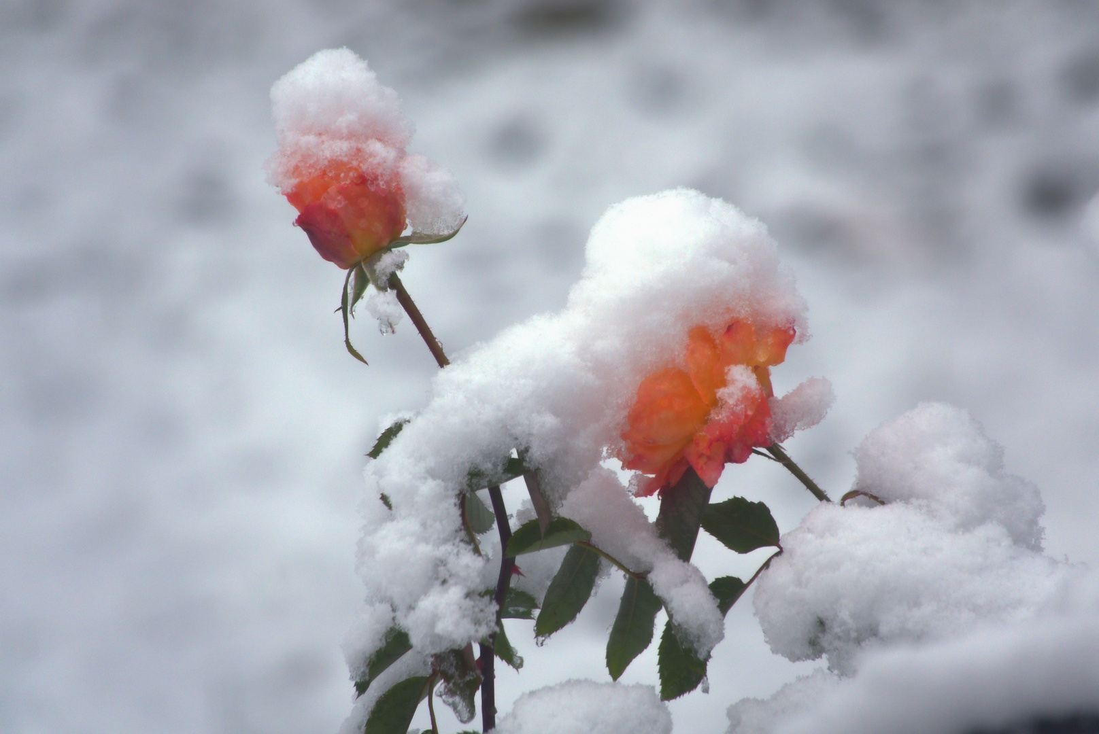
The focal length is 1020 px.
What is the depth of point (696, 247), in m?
0.360
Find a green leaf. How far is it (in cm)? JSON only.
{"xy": [683, 657], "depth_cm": 36.4}
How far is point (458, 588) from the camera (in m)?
0.319
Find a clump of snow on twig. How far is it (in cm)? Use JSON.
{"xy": [909, 547], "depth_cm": 33.7}
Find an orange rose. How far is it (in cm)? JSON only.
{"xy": [704, 406], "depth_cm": 34.4}
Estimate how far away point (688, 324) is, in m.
0.359
